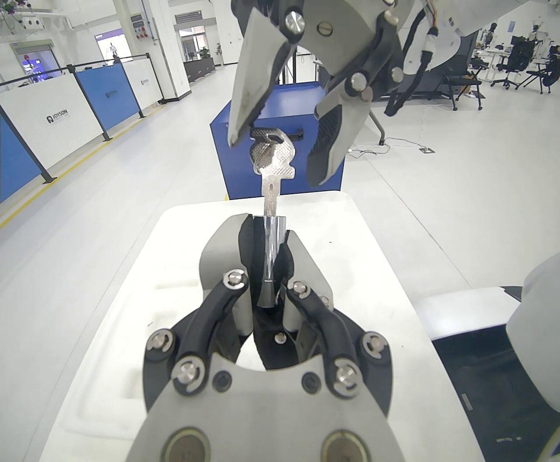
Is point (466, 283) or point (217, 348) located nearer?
point (217, 348)

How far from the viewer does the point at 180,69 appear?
17.133ft

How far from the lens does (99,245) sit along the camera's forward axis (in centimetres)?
152.1

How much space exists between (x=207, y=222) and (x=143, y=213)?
4.782 ft

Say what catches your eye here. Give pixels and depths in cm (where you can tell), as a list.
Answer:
- white foam tray (144, 298): 41.0 cm
- silver key (273, 159): 11.7 cm
- blue cabinet (267, 114)
- chrome lock cylinder (273, 246): 11.1 cm

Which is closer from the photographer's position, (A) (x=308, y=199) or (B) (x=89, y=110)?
(A) (x=308, y=199)

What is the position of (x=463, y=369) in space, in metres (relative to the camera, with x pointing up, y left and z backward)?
(-0.381, -0.553, -0.541)

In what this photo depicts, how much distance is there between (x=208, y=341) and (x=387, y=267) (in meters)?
0.460

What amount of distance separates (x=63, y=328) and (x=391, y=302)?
1.546m

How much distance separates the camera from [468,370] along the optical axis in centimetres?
53.5

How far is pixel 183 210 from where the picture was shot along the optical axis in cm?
67.4

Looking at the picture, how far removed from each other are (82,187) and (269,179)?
3.049m

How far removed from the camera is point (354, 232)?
52.6 cm

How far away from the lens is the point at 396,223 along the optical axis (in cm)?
142.1

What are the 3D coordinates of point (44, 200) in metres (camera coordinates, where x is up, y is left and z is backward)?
(0.384, 2.489, -2.159)

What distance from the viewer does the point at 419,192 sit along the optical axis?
5.415 ft

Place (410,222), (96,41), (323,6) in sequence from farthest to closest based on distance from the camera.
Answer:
(96,41)
(410,222)
(323,6)

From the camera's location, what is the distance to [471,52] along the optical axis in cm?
294.4
